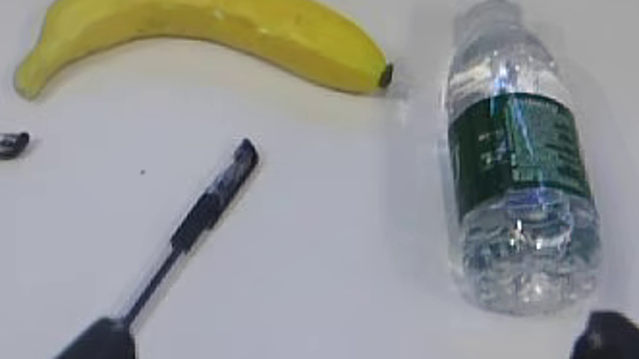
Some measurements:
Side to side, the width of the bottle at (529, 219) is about 0.058 m.
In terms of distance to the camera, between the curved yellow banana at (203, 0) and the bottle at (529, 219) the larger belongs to the curved yellow banana.
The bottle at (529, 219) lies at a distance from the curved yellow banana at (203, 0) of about 0.218 m.
